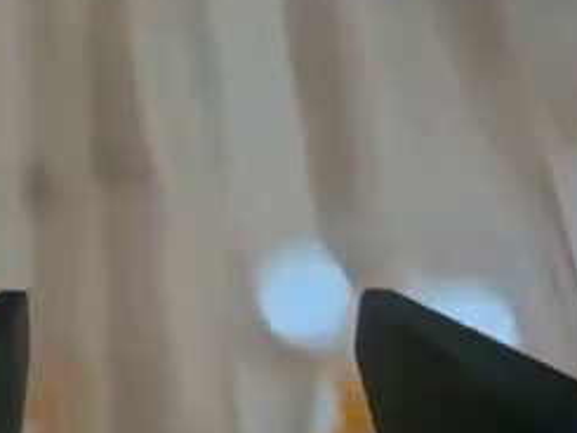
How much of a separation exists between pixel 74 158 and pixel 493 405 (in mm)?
422

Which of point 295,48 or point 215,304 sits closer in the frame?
point 215,304

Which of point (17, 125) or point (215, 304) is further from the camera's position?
point (17, 125)

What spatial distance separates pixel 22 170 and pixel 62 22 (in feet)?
0.354

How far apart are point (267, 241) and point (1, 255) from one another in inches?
6.42

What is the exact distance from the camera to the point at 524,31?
0.489 metres

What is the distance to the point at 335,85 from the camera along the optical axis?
0.480 meters

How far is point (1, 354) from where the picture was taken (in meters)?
0.083

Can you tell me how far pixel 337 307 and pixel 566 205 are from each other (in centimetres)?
16.2

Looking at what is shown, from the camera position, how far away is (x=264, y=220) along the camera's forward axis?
45.7 cm

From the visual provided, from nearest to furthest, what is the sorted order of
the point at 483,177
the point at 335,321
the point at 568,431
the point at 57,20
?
the point at 568,431 → the point at 335,321 → the point at 483,177 → the point at 57,20

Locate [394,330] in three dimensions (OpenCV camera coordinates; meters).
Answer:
(0.012, 0.014, 0.098)

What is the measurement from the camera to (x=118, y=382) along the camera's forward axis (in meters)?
0.430

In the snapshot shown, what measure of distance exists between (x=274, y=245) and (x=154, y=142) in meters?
0.099

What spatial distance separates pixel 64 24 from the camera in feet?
1.621

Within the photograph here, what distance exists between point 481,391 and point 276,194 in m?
0.382

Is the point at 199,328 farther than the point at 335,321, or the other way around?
the point at 199,328

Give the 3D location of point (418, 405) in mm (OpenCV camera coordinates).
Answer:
(14, 22, 93)

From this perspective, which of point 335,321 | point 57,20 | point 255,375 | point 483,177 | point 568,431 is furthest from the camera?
point 57,20

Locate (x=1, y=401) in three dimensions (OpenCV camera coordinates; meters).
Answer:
(-0.033, 0.021, 0.084)

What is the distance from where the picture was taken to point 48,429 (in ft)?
1.386

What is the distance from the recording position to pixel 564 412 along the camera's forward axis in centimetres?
7.6

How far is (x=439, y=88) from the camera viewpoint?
1.571 ft
